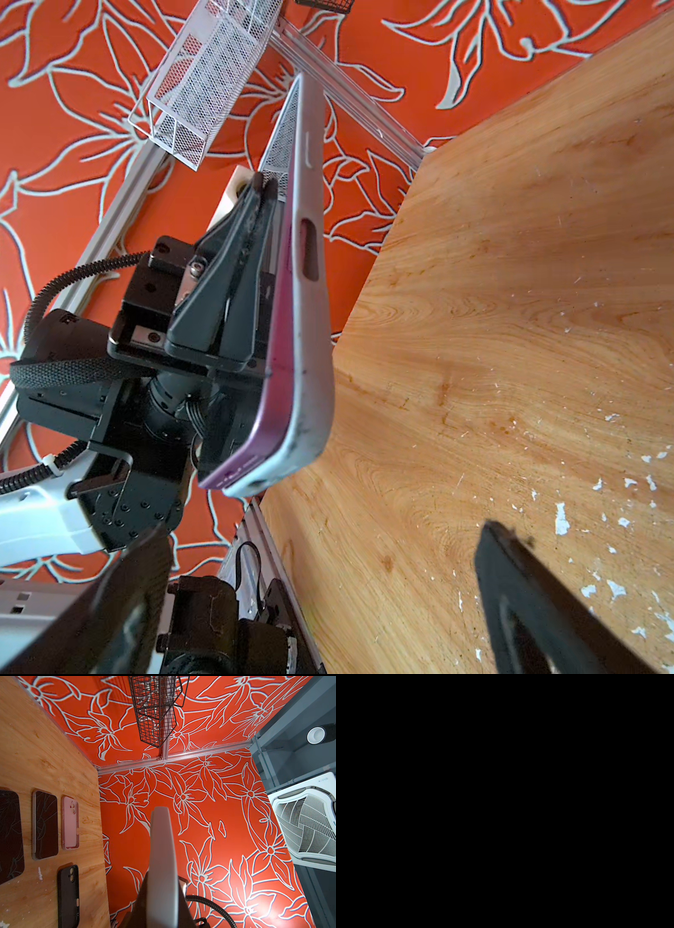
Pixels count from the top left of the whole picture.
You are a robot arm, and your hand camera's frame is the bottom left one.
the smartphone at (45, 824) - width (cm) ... 6
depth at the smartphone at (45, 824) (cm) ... 34
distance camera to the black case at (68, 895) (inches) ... 15
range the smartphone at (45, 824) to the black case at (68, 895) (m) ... 0.19
